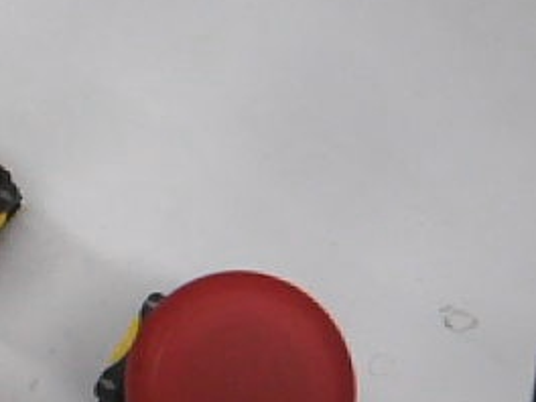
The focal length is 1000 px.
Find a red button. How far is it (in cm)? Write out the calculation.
Pixel: (240, 378)
Endpoints: (126, 389), (354, 389)
Size in the image = 354 - 126 = 228 px
Real size ~ 3.8 cm
Distance from the camera = focal length * real size / size in the image = 1000 * 3.8 / 228 = 16.7 cm
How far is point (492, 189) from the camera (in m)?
0.26
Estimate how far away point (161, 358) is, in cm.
16.4
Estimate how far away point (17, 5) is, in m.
0.26
